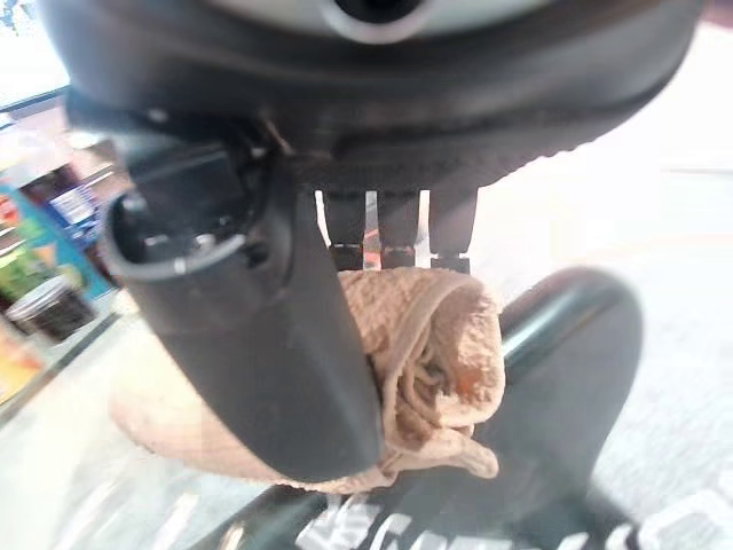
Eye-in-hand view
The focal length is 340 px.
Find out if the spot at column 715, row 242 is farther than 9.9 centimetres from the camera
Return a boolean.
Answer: True
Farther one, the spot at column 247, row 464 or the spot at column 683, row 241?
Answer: spot at column 683, row 241
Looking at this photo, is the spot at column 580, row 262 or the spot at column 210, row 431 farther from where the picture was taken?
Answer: spot at column 580, row 262
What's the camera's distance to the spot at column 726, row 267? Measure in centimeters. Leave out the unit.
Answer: 16.3
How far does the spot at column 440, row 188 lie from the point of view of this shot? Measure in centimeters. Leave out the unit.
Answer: 7.3
